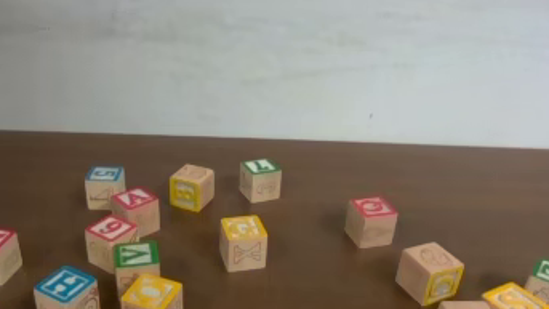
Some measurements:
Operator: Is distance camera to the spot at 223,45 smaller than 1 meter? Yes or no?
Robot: yes
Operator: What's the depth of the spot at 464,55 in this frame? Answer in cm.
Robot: about 60.3 centimeters
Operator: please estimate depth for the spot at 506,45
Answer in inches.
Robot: about 23.6 inches
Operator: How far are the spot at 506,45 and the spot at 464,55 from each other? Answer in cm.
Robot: about 4.3 centimeters
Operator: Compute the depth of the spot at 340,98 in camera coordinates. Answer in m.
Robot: about 0.615 meters
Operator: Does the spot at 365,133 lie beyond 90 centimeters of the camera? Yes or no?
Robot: no
